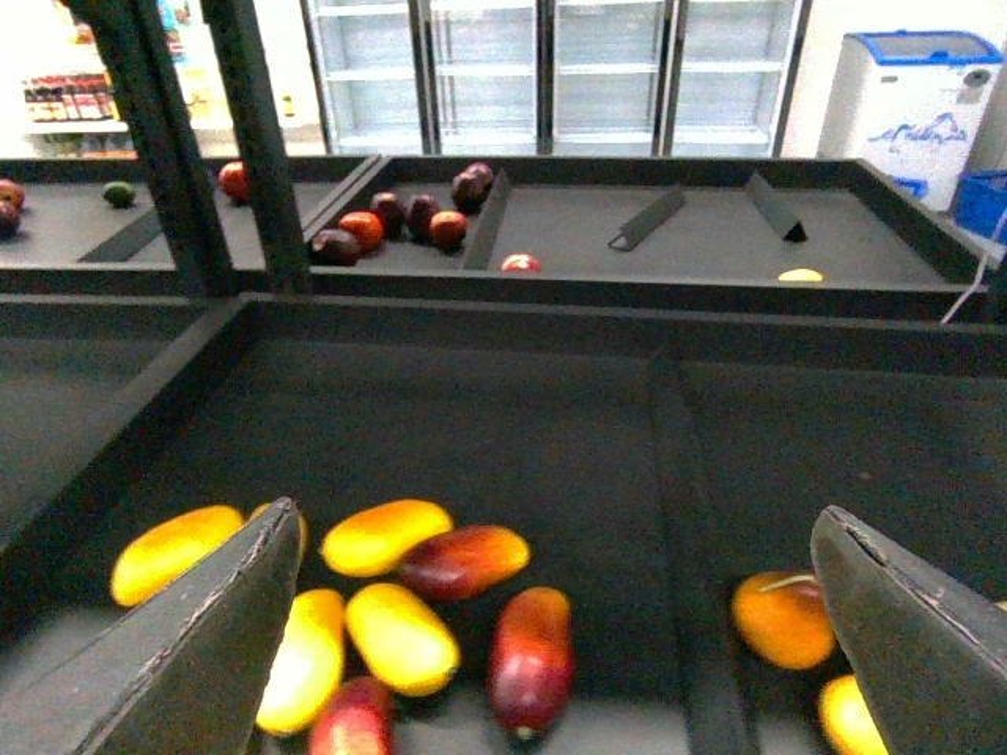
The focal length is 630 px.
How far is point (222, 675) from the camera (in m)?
0.077
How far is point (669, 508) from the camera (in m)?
0.647
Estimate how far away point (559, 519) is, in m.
0.654
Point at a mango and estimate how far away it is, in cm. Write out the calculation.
Location: (365, 546)
Opposite edges: (332, 568), (431, 502)
Apparent size = √((431 - 332)² + (568 - 502)²) = 119 px
Actual size ≈ 11.3 cm
Depth = focal length · actual size / apparent size = 630 · 11.3 / 119 = 59.8 cm
